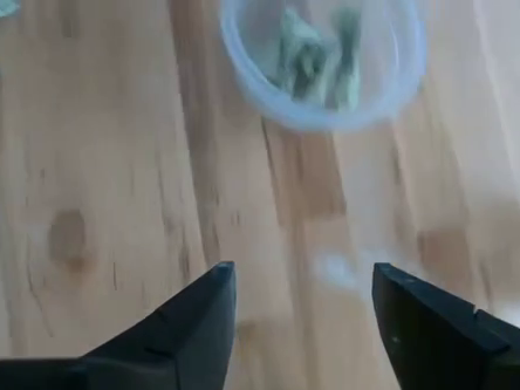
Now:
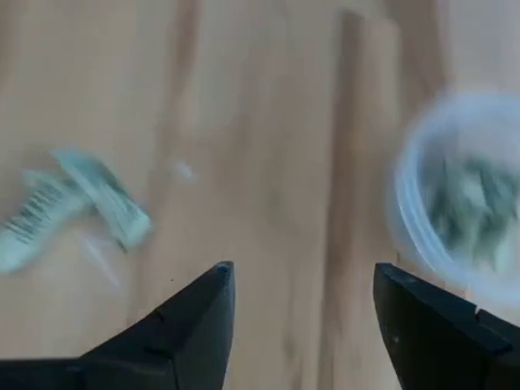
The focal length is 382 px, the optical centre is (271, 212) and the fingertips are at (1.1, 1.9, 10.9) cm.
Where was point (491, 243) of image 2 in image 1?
[344, 80]
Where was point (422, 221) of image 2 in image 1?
[259, 78]
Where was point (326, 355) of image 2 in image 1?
[206, 223]
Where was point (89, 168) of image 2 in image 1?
out of view
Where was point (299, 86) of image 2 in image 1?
out of view
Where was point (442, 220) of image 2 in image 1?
[287, 70]
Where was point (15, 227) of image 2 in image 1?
out of view
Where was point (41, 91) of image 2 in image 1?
out of view
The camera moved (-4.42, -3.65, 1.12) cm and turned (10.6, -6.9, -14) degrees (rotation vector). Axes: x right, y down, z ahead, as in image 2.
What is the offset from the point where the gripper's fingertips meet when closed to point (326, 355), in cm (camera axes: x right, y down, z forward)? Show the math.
Same point in image 1: (206, 223)
Lens distortion: small
Without the rotation = (206, 223) rotated by (-10.6, 6.9, 14) degrees = (242, 283)
Parallax in x = 242 − 326 = -84 px
Pixels from centre = 242 − 271 = -29 px
Depth = (focal length × move right − pixels from centre × move ahead) ÷ parallax = (382 × (-4.42) − (-29) × 1.12) ÷ (-84) = (-1688.44 − (-32.48)) ÷ (-84) = -1655.96 ÷ (-84) = 19.7 cm
Right of the camera = (x − centre x) × depth ÷ focal length = (326 − 271) × 19.7 ÷ 382 = 2.8 cm
Down from the camera = (y − centre y) × depth ÷ focal length = (355 − 212) × 19.7 ÷ 382 = 7.4 cm
Offset = (right, down, depth) − fingertips = (2.8, 7.4, 19.7) − (1.1, 1.9, 10.9) = (1.7, 5.5, 8.8) cm
Between the fingers? no
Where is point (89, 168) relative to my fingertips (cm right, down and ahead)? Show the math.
Same point in image 1: out of view, so can't triangulate
Estimated depth ≈ 18.8 cm
Right of the camera = (x − centre x) × depth ÷ focal length = (89 − 271) × 18.8 ÷ 382 = -9.0 cm
Down from the camera = (y − centre y) × depth ÷ focal length = (168 − 212) × 18.8 ÷ 382 = -2.2 cm
Offset = (right, down, depth) − fingertips = (-9.0, -2.2, 18.8) − (1.1, 1.9, 10.9) = (-10.1, -4.1, 7.9) cm
Between the fingers? no
